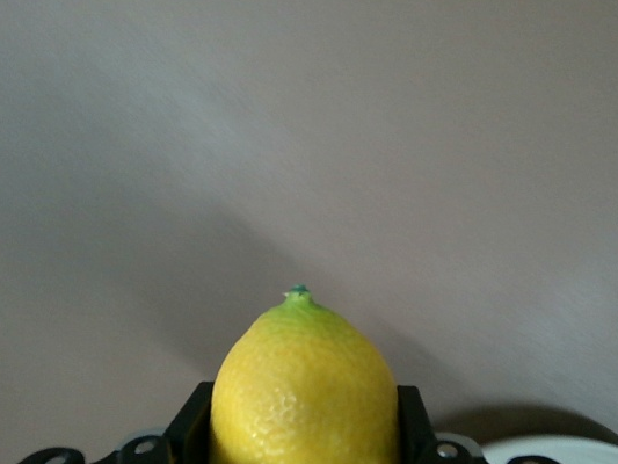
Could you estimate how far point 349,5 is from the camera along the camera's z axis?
24.3 cm

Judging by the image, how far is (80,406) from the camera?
0.839 feet

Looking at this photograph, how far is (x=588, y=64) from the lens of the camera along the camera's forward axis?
230 mm

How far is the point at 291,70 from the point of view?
0.25 m

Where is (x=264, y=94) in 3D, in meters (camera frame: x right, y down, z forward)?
(-0.023, -0.074, 0.247)

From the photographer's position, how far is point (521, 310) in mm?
231

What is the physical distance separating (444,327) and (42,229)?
22.9 cm

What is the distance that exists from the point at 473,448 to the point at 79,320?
224mm

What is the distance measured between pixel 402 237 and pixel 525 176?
72 mm

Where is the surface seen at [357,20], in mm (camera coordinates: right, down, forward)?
(26, -113, 242)

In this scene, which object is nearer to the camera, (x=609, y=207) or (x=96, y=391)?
(x=609, y=207)

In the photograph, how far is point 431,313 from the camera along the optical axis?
0.24 metres

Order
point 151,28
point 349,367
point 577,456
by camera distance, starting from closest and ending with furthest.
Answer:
point 349,367, point 577,456, point 151,28

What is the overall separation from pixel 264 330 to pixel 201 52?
0.17m

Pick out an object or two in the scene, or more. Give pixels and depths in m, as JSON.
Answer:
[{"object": "lemon", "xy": [305, 412], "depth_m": 0.126}]

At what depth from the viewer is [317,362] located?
13.6cm

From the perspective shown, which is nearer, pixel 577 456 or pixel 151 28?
pixel 577 456

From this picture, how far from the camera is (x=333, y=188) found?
24.3 centimetres
